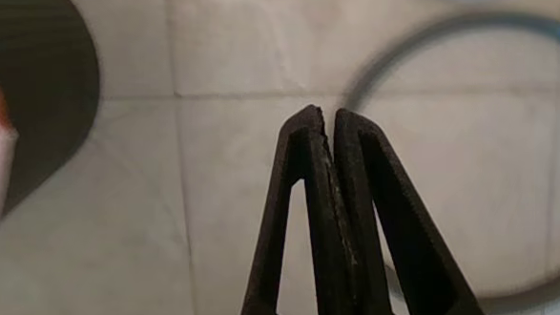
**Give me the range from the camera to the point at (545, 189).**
49.5 centimeters

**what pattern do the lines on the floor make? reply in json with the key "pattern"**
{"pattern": "grid"}

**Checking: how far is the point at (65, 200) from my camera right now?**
53.2 centimeters

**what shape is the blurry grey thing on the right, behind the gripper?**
a ring, open in the middle

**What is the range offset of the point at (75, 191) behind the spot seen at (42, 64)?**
13.0 centimeters

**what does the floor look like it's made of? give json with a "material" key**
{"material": "tile"}

